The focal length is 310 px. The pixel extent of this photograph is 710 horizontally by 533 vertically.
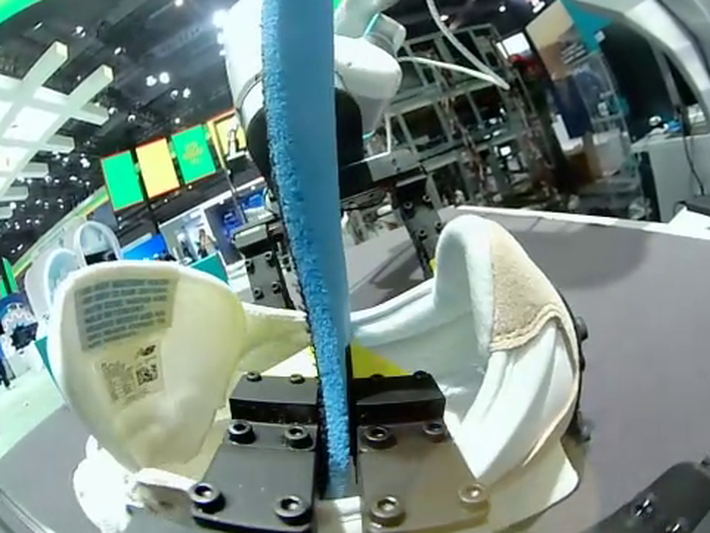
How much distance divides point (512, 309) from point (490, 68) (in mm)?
2711

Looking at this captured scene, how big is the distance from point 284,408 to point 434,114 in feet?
8.272

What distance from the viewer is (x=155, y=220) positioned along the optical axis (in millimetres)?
5729

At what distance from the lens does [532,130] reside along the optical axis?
218.9 cm

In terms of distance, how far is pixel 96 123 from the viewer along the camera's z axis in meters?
4.374

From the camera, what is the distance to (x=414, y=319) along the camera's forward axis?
0.129m

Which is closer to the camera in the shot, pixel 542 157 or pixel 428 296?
pixel 428 296

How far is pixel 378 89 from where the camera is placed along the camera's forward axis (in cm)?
29.9

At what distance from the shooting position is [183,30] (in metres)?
3.647

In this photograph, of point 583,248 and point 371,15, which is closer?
point 583,248

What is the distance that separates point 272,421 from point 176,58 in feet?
21.961

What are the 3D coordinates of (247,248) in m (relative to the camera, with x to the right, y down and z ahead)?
(-0.070, -0.011, 0.195)

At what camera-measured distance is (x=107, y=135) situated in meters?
5.089

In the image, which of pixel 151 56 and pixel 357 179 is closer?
pixel 357 179

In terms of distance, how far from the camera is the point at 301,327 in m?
0.138

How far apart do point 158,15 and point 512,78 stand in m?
5.271

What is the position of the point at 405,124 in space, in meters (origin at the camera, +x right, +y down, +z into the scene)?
(0.387, -1.069, 2.183)

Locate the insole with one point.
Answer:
(312,173)
